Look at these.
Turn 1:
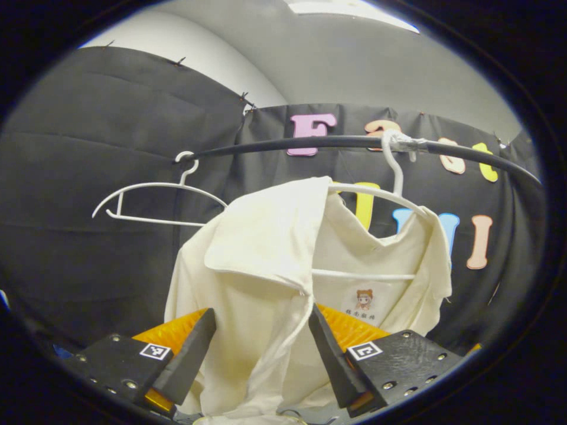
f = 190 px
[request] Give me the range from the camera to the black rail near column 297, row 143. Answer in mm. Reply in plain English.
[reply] Roughly 254 mm.
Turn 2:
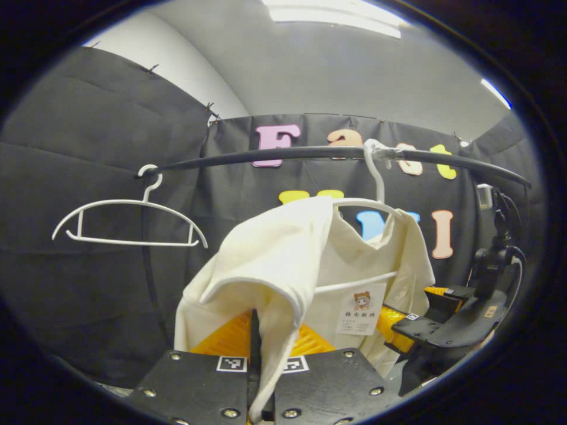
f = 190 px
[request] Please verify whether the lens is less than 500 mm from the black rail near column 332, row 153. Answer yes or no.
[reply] Yes.
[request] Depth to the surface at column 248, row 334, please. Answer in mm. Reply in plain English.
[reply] The camera is 92 mm from the surface at column 248, row 334.
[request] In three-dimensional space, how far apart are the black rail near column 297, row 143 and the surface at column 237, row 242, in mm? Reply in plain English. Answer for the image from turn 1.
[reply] Roughly 197 mm in a straight line.
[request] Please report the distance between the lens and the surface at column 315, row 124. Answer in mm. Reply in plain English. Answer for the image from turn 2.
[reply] 1092 mm.
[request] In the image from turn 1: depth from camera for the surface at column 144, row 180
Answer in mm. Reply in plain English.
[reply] Approximately 684 mm.
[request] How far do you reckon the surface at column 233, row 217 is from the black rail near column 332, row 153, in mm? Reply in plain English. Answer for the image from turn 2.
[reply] Around 792 mm.
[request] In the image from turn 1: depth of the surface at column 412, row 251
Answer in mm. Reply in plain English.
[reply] 200 mm.
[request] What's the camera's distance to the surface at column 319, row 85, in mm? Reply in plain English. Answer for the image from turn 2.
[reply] Estimated at 1899 mm.
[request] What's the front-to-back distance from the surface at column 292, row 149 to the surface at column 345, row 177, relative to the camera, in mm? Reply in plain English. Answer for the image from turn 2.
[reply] My estimate is 698 mm.
